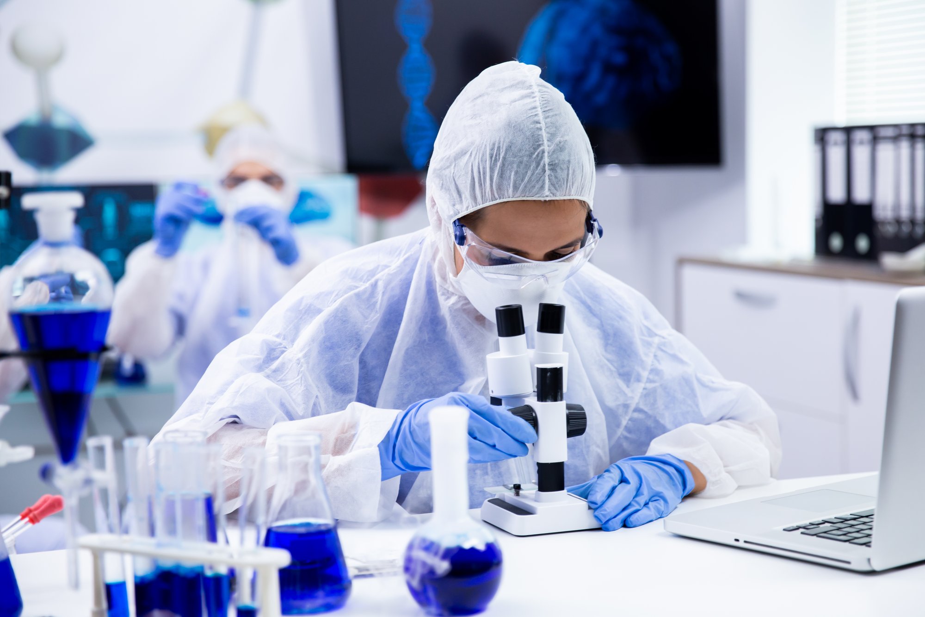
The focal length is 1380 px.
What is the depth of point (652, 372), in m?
1.720
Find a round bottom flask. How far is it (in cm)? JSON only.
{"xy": [452, 532], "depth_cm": 113.1}
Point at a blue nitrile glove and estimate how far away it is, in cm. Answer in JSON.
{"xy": [481, 434], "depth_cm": 135.8}
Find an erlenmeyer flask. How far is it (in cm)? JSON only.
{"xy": [305, 532], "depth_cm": 113.6}
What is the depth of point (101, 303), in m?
1.097
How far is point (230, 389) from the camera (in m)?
1.492
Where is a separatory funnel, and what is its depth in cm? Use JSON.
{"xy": [62, 338], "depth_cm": 108.6}
